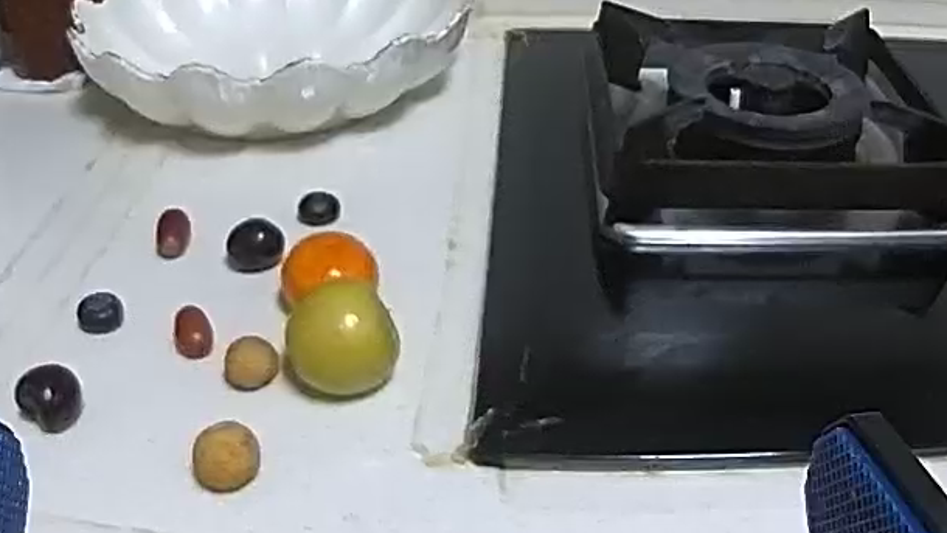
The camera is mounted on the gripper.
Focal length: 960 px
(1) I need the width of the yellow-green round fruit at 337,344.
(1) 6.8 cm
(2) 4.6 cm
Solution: 2
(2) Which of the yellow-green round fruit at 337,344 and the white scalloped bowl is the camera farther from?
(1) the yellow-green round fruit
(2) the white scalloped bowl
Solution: 2
